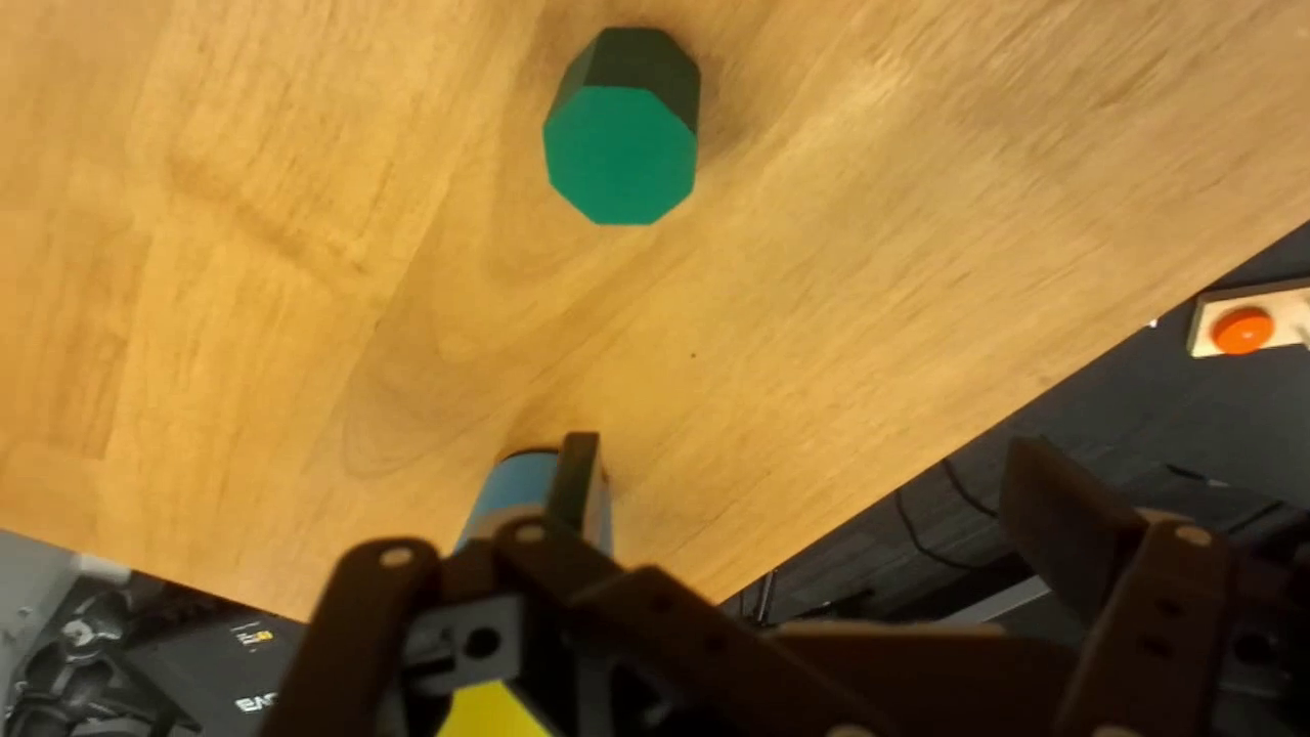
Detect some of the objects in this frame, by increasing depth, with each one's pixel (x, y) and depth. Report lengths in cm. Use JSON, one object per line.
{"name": "green octagonal block", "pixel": [620, 128], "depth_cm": 17.7}
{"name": "orange button", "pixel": [1245, 331], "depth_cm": 50.4}

